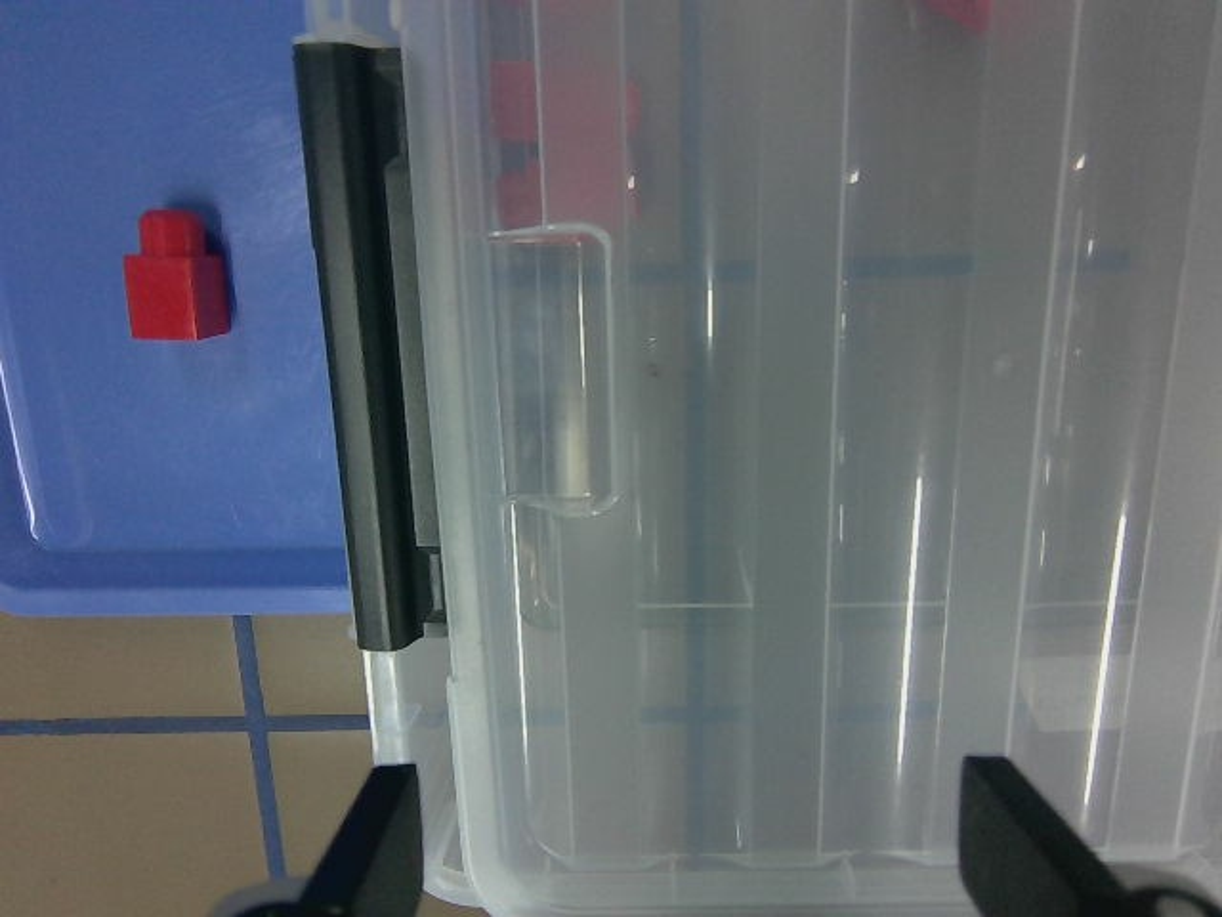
Question: What's the distance from my viewpoint to the block (inches)?
Answer: Its depth is about 15.8 inches.

Question: The block at pixel (178, 277) to the bar at pixel (365, 383), how far (inches)?
Answer: My estimate is 8.0 inches.

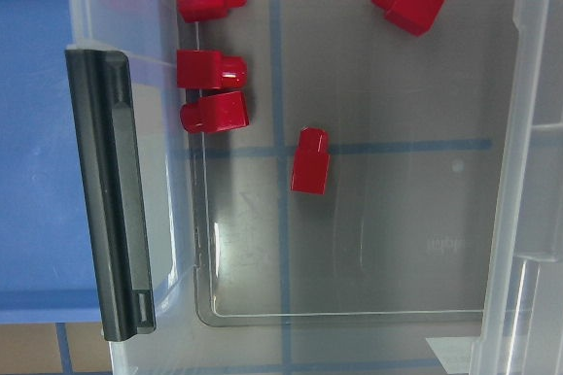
Question: What's the distance from my viewpoint to the red block (inches)?
Answer: Its depth is about 16.2 inches.

